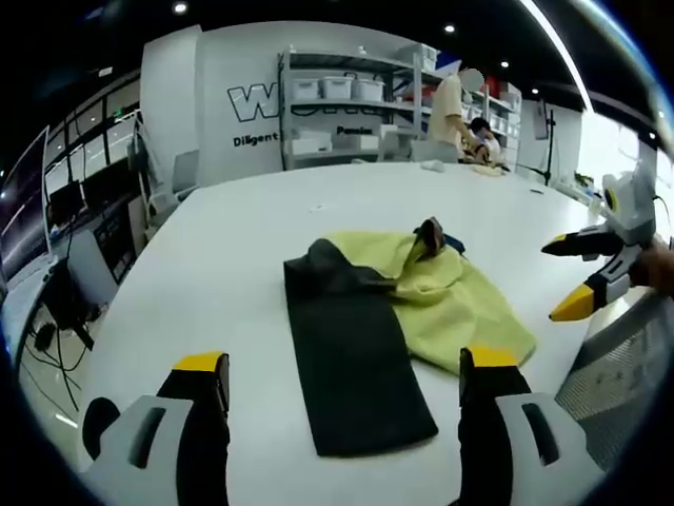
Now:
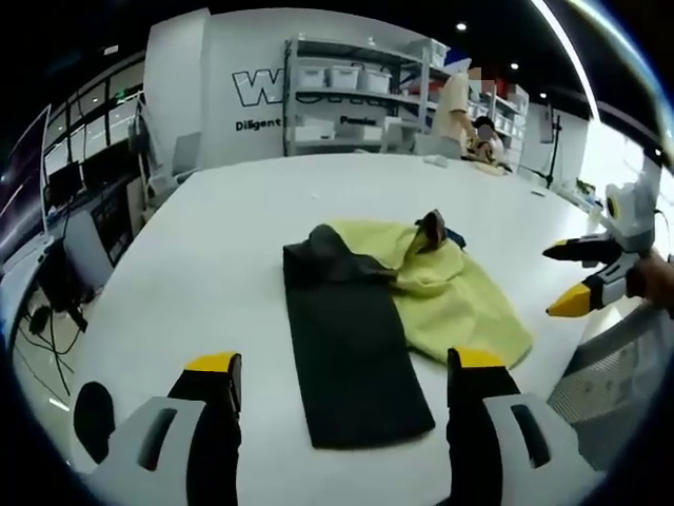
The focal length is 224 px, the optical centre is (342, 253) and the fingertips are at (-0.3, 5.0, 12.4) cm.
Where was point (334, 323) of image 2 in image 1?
[335, 334]
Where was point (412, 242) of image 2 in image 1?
[410, 251]
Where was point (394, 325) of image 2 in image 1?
[394, 334]
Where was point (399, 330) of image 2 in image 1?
[400, 338]
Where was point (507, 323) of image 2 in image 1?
[507, 324]
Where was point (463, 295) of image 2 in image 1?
[462, 300]
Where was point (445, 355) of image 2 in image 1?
[454, 358]
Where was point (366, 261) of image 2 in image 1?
[366, 272]
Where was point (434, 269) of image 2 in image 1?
[433, 276]
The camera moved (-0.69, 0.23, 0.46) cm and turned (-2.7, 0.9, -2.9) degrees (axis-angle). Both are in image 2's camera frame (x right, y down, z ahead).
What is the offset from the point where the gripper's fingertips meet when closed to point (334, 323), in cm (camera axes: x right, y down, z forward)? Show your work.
Match in image 1: (335, 334)
Lens distortion: small
Without the rotation = (335, 334) rotated by (2.7, -0.9, 2.9) degrees = (328, 322)
Shift in x = 328 - 334 = -6 px, too small to triangulate
Depth: about 22.1 cm
Right of the camera: about -0.8 cm
Down from the camera: about 7.1 cm
Offset = (right, down, depth) - fingertips = (-0.8, 7.1, 22.1) - (-0.3, 5.0, 12.4) = (-0.5, 2.1, 9.7) cm
Between the fingers? no
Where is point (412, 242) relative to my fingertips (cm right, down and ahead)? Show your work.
Match in image 1: (410, 251)
Lens distortion: small
Without the rotation = (410, 251) rotated by (2.7, -0.9, 2.9) degrees = (407, 244)
Shift in x = 407 - 412 = -5 px, too small to triangulate
Depth: about 31.2 cm
Right of the camera: about 10.1 cm
Down from the camera: about -1.5 cm
Offset = (right, down, depth) - fingertips = (10.1, -1.5, 31.2) - (-0.3, 5.0, 12.4) = (10.4, -6.5, 18.8) cm
Between the fingers? no
